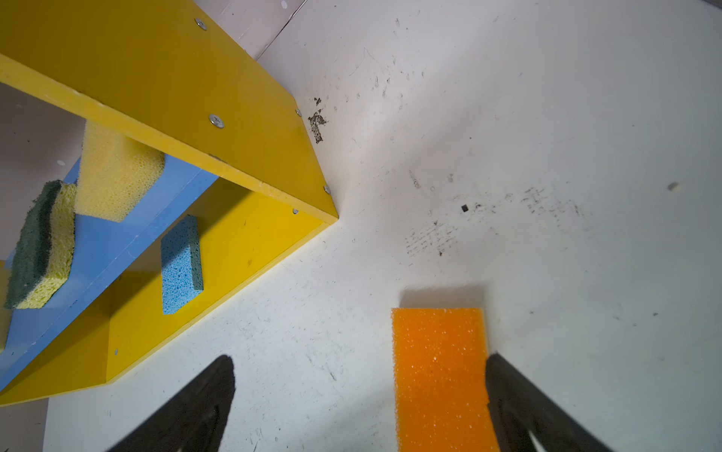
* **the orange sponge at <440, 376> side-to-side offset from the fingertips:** 6 cm to the right
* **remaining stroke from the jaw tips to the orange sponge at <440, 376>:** 5 cm
